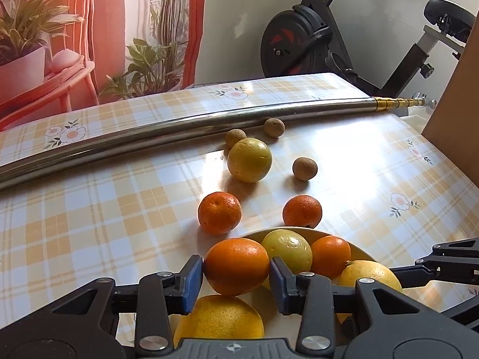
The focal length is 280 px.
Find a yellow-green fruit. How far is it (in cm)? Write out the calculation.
Pixel: (250, 157)
Endpoints: (228, 153), (270, 167)
Span in pixels = √((270 − 228)² + (167 − 153)²) = 44 px
Physical span ≈ 4.5 cm
Depth = focal length × physical span ÷ span in pixels = 280 × 4.5 ÷ 44 = 28.6 cm
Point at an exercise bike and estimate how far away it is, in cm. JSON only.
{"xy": [302, 39], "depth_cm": 106.8}
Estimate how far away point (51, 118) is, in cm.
34.6
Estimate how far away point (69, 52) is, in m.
0.488
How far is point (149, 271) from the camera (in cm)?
21.2
